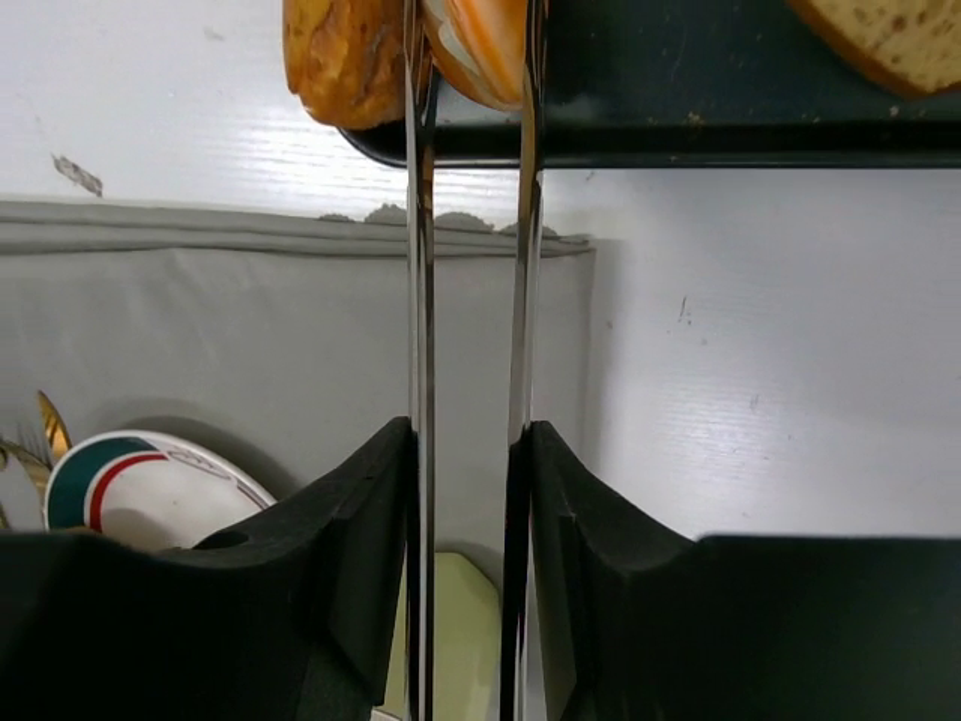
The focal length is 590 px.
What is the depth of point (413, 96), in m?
0.237
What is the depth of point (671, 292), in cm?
26.5
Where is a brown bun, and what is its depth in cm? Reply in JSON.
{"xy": [341, 44], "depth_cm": 20.9}
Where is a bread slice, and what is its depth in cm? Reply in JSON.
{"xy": [903, 44], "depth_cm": 19.3}
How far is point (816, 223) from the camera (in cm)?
24.1
